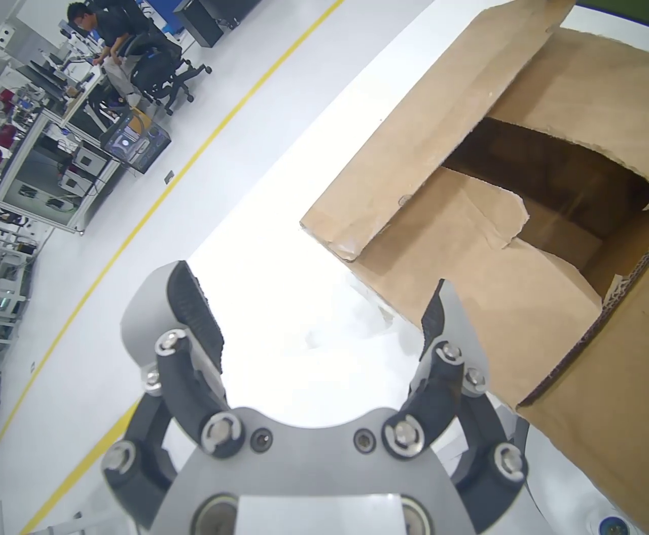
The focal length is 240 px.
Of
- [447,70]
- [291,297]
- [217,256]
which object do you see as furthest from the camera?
[217,256]

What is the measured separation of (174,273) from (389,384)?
0.317 m

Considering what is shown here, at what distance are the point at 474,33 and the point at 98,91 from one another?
10.787ft

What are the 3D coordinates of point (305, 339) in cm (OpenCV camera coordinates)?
(-1.8, 11.4, 40.2)

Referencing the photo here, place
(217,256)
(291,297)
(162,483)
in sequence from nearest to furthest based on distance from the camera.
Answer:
(162,483)
(291,297)
(217,256)

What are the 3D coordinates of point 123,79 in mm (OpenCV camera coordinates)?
(-1996, -1974, 2310)

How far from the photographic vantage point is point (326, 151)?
0.500 m

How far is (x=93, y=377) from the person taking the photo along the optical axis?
176.6cm

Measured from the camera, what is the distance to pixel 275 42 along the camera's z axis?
2.069 m

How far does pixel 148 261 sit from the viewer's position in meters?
1.863

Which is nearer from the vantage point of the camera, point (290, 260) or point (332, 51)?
point (290, 260)

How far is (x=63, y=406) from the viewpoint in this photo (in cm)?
187.5

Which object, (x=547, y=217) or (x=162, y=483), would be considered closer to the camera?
(x=162, y=483)

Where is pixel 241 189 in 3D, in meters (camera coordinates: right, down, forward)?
(-0.495, -0.536, 1.601)

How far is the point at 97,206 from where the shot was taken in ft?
9.252

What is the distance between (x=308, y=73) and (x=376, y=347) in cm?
205.2

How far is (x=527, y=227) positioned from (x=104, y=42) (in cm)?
375.6

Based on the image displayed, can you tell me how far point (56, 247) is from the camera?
10.325ft

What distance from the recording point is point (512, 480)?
5.9cm

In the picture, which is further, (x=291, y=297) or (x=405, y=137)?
(x=291, y=297)

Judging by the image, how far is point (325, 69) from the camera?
5.337 ft

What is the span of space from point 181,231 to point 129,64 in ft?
6.666

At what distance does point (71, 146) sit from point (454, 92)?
398.2 cm
